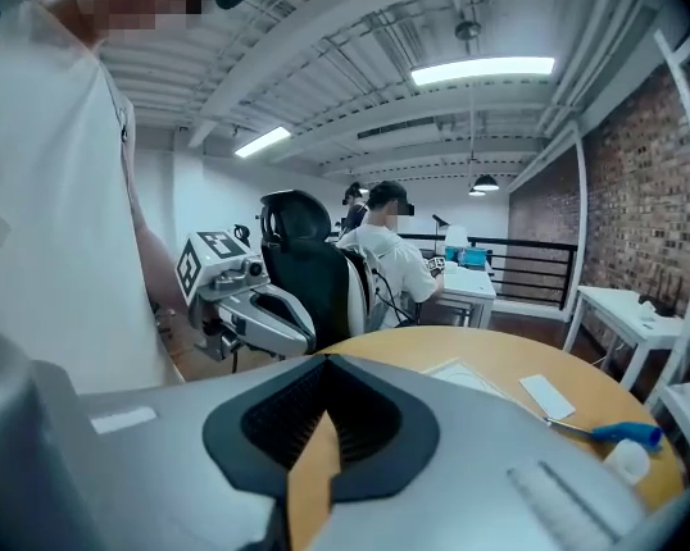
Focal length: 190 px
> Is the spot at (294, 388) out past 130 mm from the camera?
No
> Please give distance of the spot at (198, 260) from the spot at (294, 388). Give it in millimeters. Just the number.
176
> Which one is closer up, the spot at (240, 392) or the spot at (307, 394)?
spot at (240, 392)
